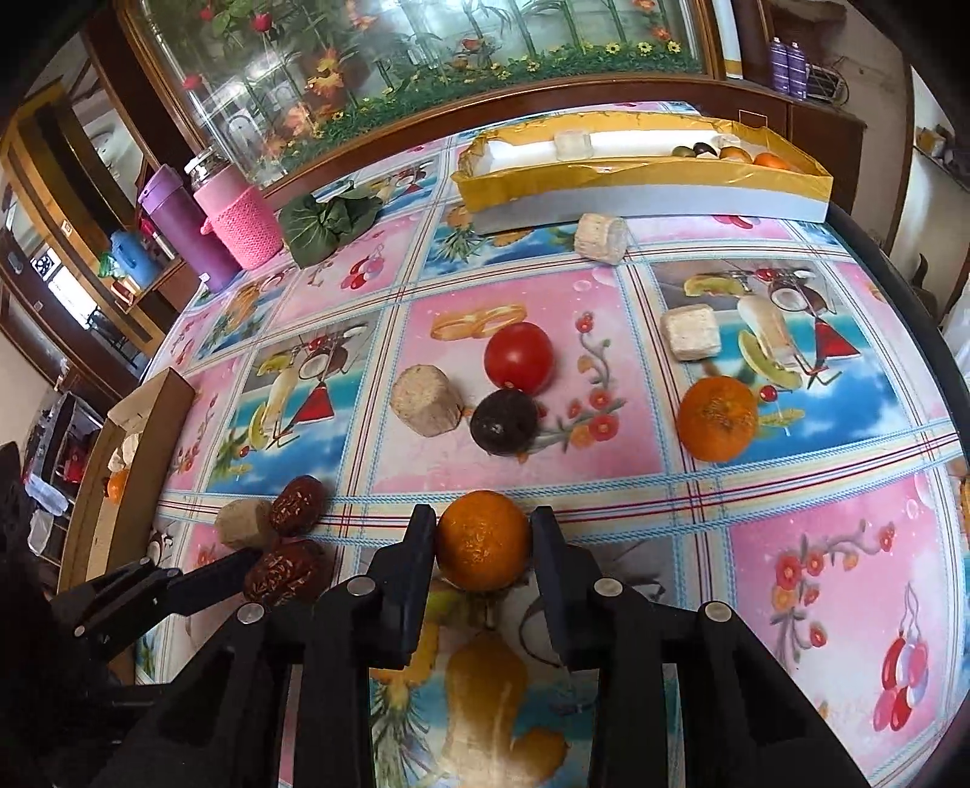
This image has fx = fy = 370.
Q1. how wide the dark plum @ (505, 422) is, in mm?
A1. 26 mm.

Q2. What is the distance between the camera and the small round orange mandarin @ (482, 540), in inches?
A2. 4.3 in.

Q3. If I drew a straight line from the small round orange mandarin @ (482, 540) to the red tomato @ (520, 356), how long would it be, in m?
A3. 0.074 m.

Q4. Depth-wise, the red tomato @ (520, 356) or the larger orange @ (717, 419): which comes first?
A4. The larger orange.

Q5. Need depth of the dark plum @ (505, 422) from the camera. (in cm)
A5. 13.8 cm.

